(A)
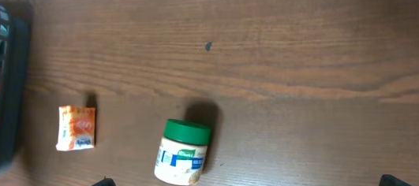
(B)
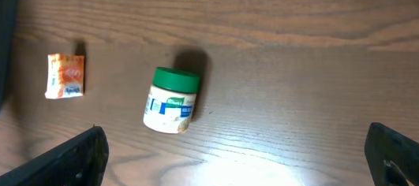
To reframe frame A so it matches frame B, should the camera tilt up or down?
Down.
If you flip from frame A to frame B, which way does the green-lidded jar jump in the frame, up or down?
Up.
